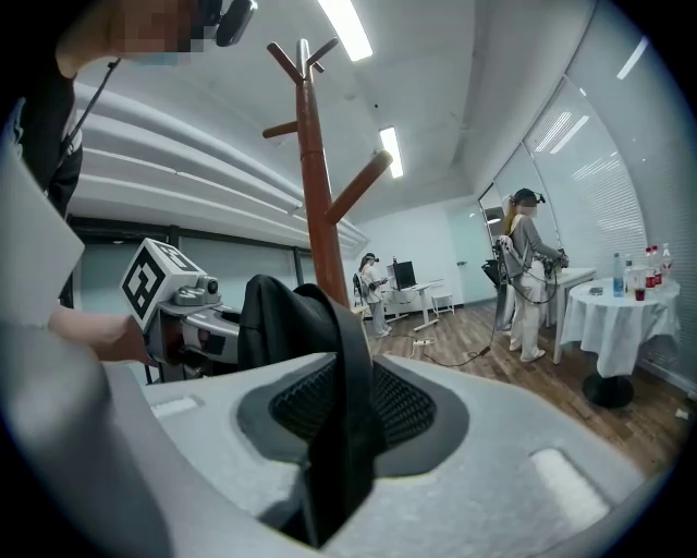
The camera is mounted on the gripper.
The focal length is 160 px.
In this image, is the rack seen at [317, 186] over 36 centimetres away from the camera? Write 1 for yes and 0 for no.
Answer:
0
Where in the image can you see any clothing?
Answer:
[285, 329]
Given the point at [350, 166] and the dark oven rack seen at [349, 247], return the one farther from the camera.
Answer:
Not found.
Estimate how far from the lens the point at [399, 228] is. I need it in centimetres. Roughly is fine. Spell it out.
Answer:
Three hundred ninety-three centimetres.
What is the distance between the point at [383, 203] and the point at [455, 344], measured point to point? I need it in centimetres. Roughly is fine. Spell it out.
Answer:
Three hundred sixty centimetres.
